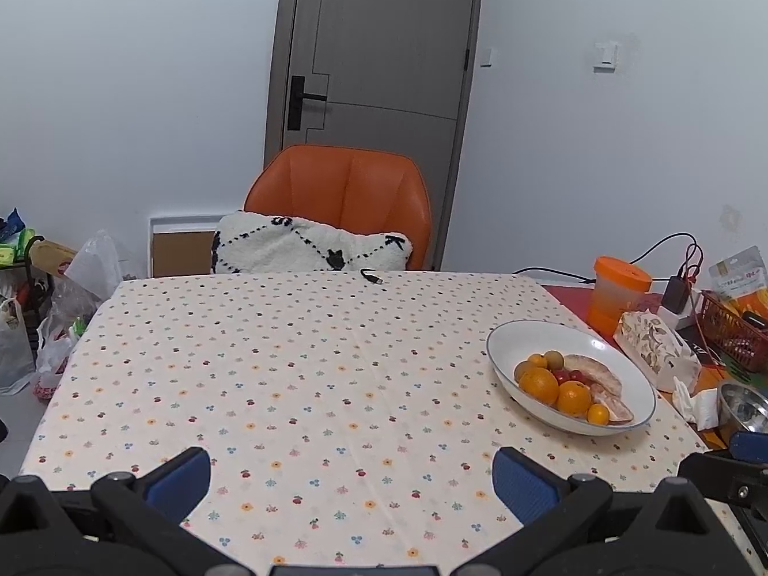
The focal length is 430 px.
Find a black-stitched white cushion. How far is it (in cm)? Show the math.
Location: (250, 243)
Endpoints: (213, 242), (408, 239)
Apparent size = sqrt((408 - 213)^2 + (242 - 239)^2) = 195 px
Physical size: about 46.6 cm
Depth = focal length * physical size / apparent size = 430 * 46.6 / 195 = 102.8 cm
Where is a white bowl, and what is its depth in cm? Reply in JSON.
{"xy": [513, 342], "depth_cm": 48.1}
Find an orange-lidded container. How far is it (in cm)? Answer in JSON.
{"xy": [621, 282], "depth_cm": 55.4}
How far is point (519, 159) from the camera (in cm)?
142.0
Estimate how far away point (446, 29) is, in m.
1.481
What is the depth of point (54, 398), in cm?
34.0
